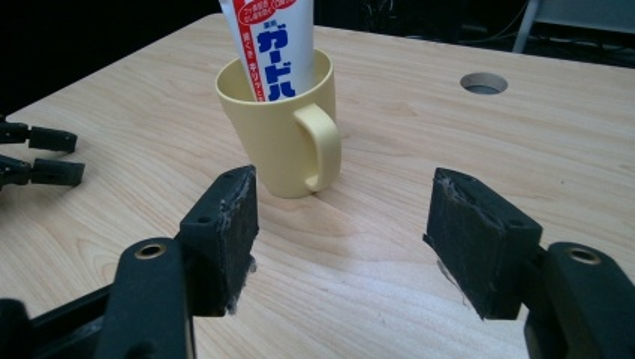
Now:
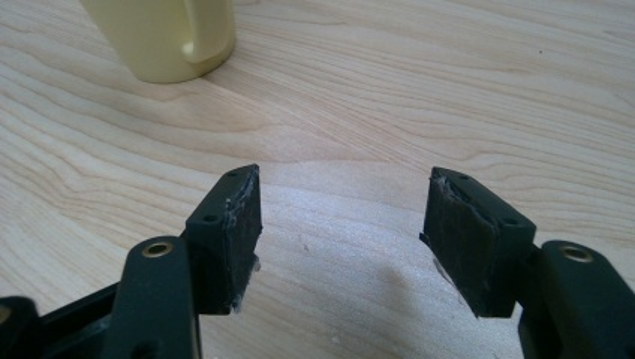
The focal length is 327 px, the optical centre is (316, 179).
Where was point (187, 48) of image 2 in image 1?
[309, 182]
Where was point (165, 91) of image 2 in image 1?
[289, 204]
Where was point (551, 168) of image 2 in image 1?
hidden
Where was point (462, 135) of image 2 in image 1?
hidden
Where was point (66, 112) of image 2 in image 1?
hidden
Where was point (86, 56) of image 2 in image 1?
hidden
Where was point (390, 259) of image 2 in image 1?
[439, 336]
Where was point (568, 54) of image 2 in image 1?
[585, 185]
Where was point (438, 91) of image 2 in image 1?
hidden
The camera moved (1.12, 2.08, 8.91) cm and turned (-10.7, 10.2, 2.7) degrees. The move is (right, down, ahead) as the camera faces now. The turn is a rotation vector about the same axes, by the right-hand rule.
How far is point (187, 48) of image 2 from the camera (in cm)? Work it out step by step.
In image 1: (309, 182)
Lens distortion: small
Corrected for the turn = (309, 182) rotated by (10.7, -10.2, -2.7) degrees = (248, 121)
Disparity in y = 121 - 48 = 73 px
Pixels from centre = 121 - 179 = -58 px
Depth = (focal length * move down - pixels from centre * move ahead) / disparity = (327 * 2.08 - (-58) * 8.91) / 73 = (680.16 - (-516.78)) / 73 = 1196.94 / 73 = 16.4 cm
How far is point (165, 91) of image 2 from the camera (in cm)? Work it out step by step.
In image 1: (289, 204)
Lens distortion: small
Corrected for the turn = (289, 204) rotated by (10.7, -10.2, -2.7) degrees = (228, 145)
Disparity in x = 228 - 165 = 63 px
Pixels from centre = 228 - 316 = -88 px
Depth = (focal length * move right - pixels from centre * move ahead) / disparity = (327 * 1.12 - (-88) * 8.91) / 63 = (366.24 - (-784.08)) / 63 = 1150.32 / 63 = 18.3 cm
